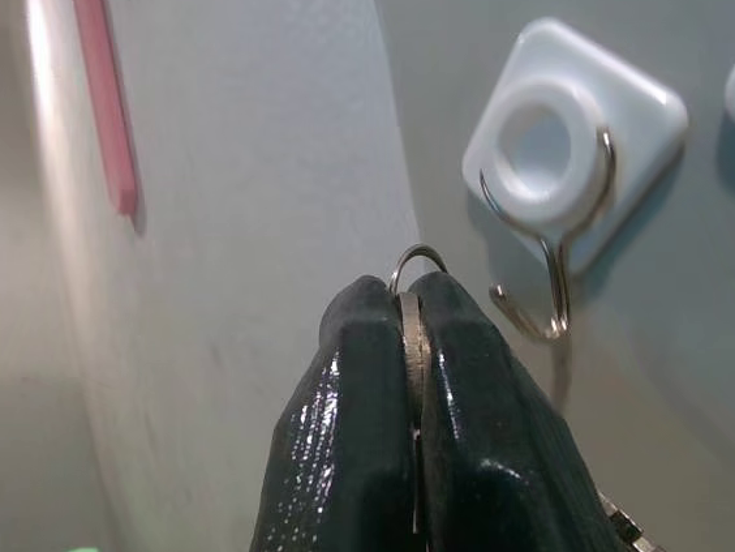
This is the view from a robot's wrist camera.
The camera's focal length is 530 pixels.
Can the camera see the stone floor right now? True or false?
false
closer to camera: point 248,84 or point 495,189?
point 495,189
